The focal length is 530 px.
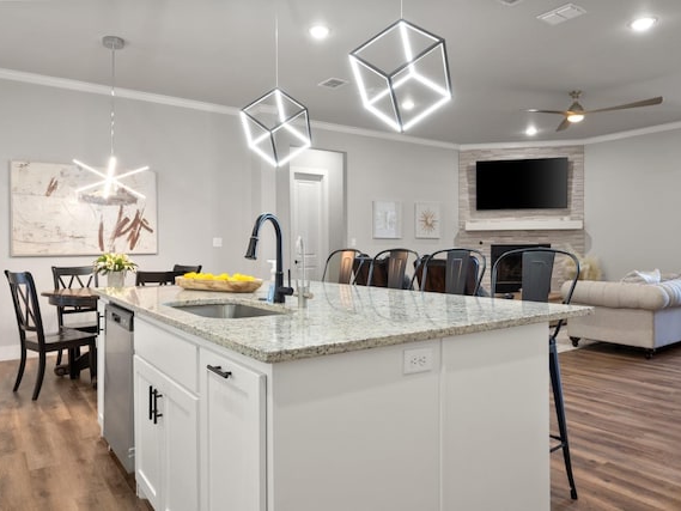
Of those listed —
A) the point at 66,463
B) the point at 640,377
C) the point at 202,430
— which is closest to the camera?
the point at 202,430

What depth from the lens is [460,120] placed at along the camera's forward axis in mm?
7441

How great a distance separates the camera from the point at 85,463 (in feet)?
8.65

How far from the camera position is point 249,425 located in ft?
4.27

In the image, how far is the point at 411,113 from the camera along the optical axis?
6876mm

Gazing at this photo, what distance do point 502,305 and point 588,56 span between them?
397 cm

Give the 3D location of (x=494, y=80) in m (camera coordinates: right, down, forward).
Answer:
(1.65, -1.87, 5.67)

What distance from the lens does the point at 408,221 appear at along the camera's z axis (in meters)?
8.56

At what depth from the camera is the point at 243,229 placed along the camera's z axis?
6496mm

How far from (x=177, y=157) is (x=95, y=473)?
4.20 m

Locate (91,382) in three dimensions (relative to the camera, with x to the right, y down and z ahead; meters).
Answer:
(-2.00, 1.02, 4.17)

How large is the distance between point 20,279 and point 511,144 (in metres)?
7.92

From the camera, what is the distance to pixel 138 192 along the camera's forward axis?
5.74 metres

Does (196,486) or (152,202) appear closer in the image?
(196,486)

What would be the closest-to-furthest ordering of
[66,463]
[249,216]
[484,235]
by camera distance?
1. [66,463]
2. [249,216]
3. [484,235]

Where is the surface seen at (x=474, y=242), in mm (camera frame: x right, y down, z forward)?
(2356, -232, 9325)

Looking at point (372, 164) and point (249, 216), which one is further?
point (372, 164)

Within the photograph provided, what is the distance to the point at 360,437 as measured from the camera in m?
1.38

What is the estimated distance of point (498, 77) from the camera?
5542 millimetres

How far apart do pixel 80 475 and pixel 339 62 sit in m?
3.98

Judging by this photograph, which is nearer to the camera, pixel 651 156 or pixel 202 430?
pixel 202 430

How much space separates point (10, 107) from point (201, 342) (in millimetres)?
4741

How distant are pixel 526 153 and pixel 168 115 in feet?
20.1
